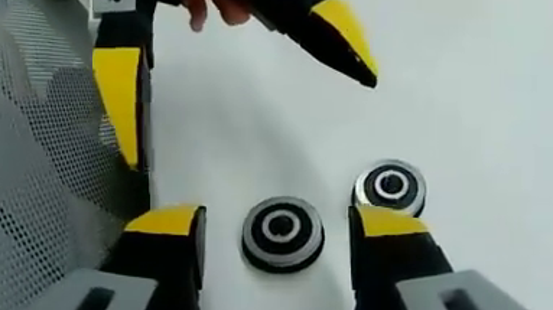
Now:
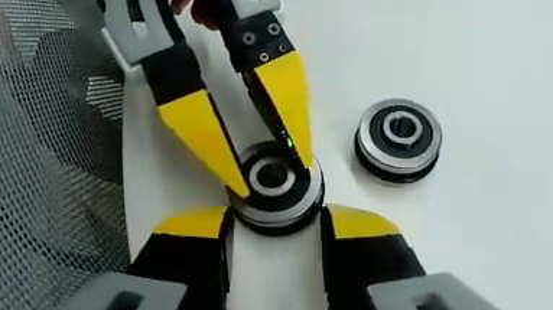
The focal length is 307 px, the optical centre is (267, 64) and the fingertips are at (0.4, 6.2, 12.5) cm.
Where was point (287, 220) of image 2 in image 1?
[295, 260]
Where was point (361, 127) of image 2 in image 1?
[357, 185]
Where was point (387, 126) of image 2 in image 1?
[379, 184]
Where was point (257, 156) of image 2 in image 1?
[269, 209]
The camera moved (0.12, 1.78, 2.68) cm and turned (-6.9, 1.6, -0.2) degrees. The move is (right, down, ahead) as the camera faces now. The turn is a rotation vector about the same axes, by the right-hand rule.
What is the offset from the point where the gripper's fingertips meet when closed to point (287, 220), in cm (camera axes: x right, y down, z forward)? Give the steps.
Same point in image 1: (295, 260)
Lens distortion: too large to triangulate
Depth by eye ≈ 10.9 cm
Right of the camera ≈ 0.8 cm
Down from the camera ≈ 6.1 cm
From the fingertips = (right, down, depth) - fingertips = (0.8, 6.1, 10.9) - (0.4, 6.2, 12.5) = (0.4, -0.1, -1.6) cm
Is that point where the fingertips would close? yes
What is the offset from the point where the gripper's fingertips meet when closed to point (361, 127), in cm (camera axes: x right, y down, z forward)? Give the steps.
Same point in image 1: (357, 185)
Lens distortion: too large to triangulate
Depth by eye ≈ 13.6 cm
Right of the camera ≈ 4.4 cm
Down from the camera ≈ 2.9 cm
From the fingertips = (right, down, depth) - fingertips = (4.4, 2.9, 13.6) - (0.4, 6.2, 12.5) = (4.0, -3.3, 1.1) cm
Is that point where the fingertips would close? no
